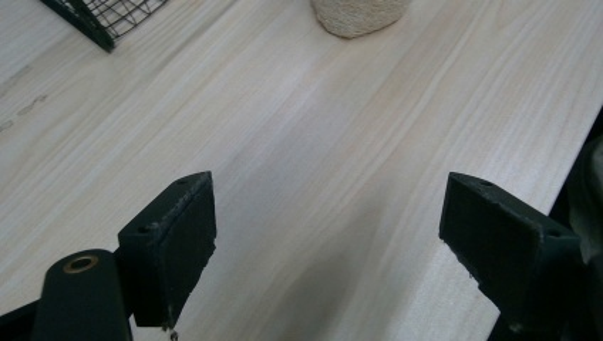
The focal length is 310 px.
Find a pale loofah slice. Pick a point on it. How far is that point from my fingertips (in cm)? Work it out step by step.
Where the fingertips would meet: pixel (327, 191), depth ≈ 11.4 cm
Pale loofah slice: pixel (350, 17), depth ≈ 17.7 cm
Forward = object depth − fingertip depth = 17.7 − 11.4 = 6.3 cm
Right of the fingertips ≈ 1.9 cm
Down from the fingertips ≈ -9.6 cm
Total distance = √(forward² + right² + down²) = √(6.3² + 1.9² + (-9.6)²) = 11.6 cm
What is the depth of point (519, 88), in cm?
17.5
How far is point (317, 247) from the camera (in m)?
0.149
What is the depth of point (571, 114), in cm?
16.8
